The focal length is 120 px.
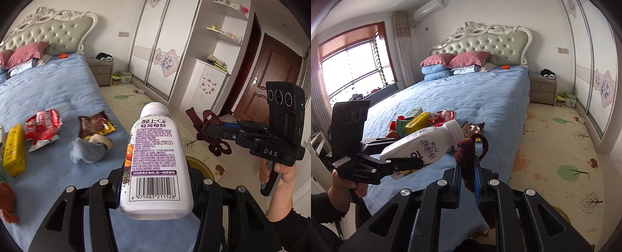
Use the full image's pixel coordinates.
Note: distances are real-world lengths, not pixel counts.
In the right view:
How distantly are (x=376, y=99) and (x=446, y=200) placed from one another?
2521 mm

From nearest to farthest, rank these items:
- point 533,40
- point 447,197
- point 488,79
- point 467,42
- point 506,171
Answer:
point 447,197 → point 506,171 → point 488,79 → point 533,40 → point 467,42

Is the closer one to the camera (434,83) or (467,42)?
(434,83)

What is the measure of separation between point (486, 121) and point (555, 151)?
80.8 centimetres

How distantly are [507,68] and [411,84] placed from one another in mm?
1978

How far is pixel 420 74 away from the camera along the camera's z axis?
2437 millimetres

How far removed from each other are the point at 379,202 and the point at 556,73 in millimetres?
2319

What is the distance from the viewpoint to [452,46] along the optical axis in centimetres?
189.0

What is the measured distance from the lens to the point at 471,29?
1545mm

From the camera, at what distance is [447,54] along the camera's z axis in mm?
1776

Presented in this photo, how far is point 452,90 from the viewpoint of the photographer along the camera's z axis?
87.3 centimetres

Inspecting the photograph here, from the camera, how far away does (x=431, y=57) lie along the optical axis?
177.5cm

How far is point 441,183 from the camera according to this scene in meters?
0.076

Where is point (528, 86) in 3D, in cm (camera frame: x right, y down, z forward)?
(70.8, -50.6, 115.5)

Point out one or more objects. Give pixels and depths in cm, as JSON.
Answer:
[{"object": "nightstand", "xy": [542, 91], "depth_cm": 138.5}, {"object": "dark maroon strap", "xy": [466, 155], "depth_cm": 11.3}, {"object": "bed", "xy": [476, 93], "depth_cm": 68.8}, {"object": "patterned floor mat", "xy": [554, 145], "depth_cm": 84.1}]

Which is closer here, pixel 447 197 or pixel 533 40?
pixel 447 197

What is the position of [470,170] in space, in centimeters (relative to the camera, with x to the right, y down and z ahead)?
(0.5, 4.1, 11.6)

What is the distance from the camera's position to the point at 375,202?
0.188m
